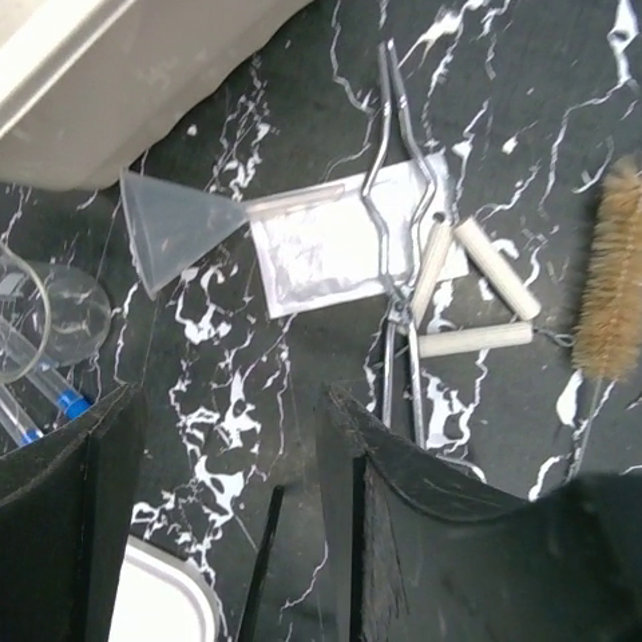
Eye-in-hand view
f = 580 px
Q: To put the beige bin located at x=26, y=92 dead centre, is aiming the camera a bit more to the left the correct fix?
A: yes
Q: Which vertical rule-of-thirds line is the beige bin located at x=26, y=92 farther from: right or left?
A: right
